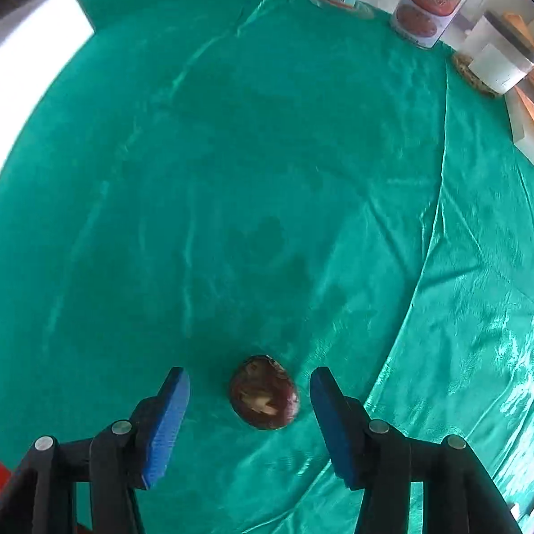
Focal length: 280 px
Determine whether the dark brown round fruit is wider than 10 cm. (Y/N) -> N.
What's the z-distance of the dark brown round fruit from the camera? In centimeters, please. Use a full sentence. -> From where the picture was taken, the dark brown round fruit is about 16.8 cm away.
